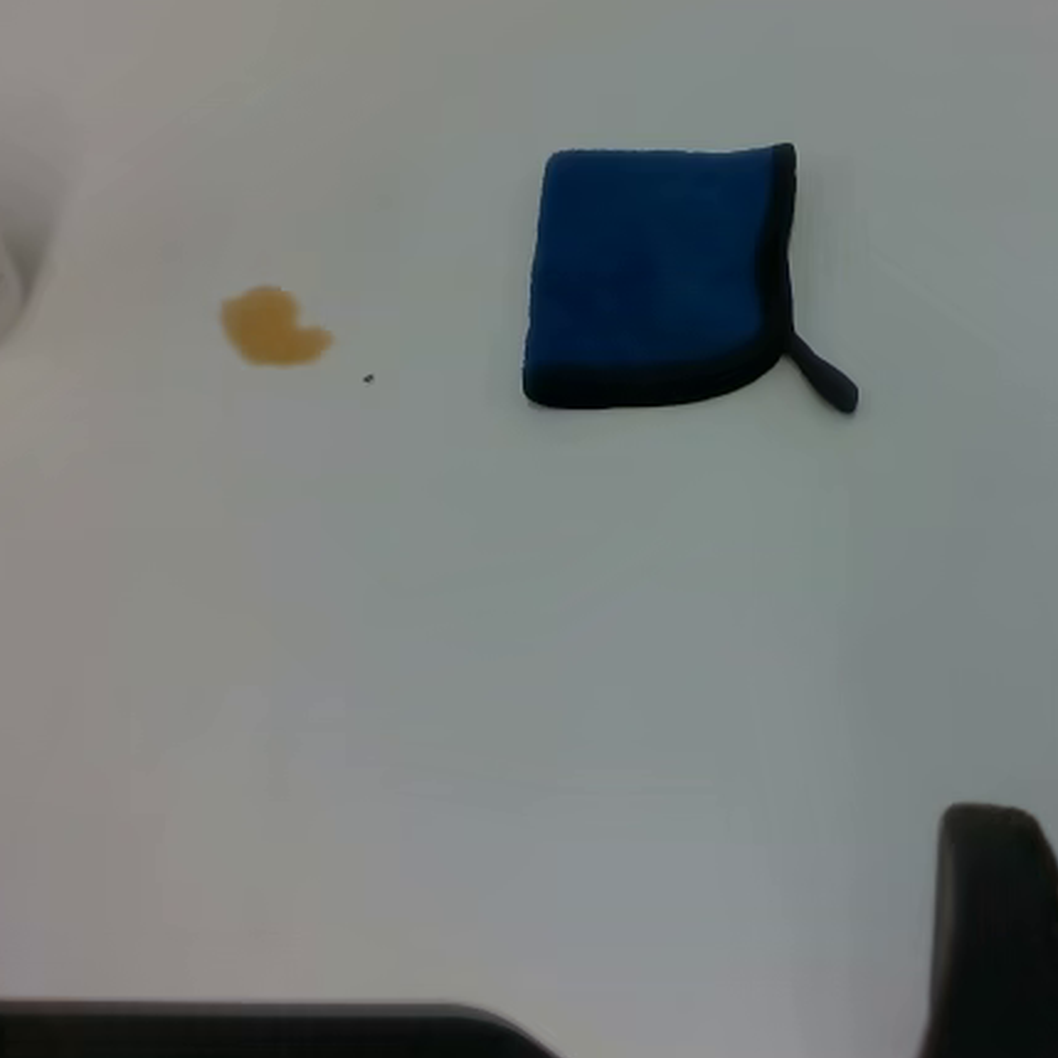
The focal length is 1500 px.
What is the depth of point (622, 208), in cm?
62.1
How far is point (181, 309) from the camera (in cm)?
62.8
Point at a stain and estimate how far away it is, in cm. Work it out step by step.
Pixel: (272, 329)
Edges: (243, 359), (299, 303)
Size in the image = √((299 − 243)² + (359 − 303)²) = 79 px
Physical size ≈ 3.3 cm
Distance from the camera = focal length × physical size / size in the image = 1500 × 3.3 / 79 = 62.7 cm
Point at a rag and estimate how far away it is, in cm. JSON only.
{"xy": [662, 272], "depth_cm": 60.2}
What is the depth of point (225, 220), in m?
0.652
